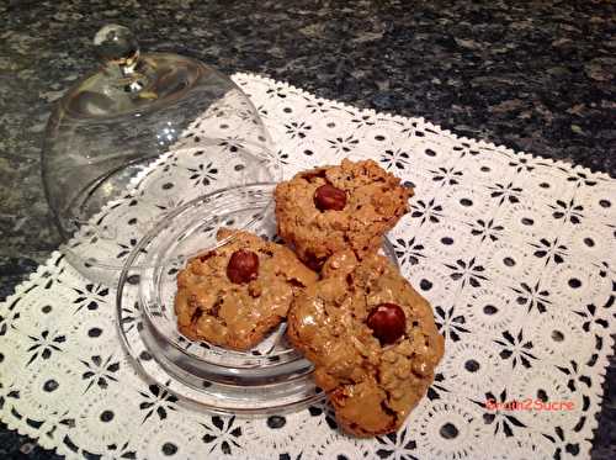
how far apart the glass cake dome at (143, 148) and the whole hazelnut at (387, 322)
(in cm)
Answer:
16.4 cm
how far apart the glass serving stand at (205, 360) and pixel (511, 220)
(in cm)
Answer:
15.3 cm
how far apart the glass dome knob at (116, 46) and the golden brown cookie at (366, 342)
(in cm)
Answer:
16.6 cm
how far apart pixel (223, 122) and pixel (242, 188)
(in cm)
Answer:
4.0 cm
is the whole hazelnut at (387, 322) nearer to camera compared to the glass dome knob at (116, 46)
Return a boolean.
Answer:
true
Determine whether the golden brown cookie at (366, 342) is located at a distance greater than 10 cm from the camera. Return a boolean.
Answer:
true
ok so the glass cake dome at (143, 148) and the glass serving stand at (205, 360), which one is further away from the camera in this shot
Answer:
the glass cake dome
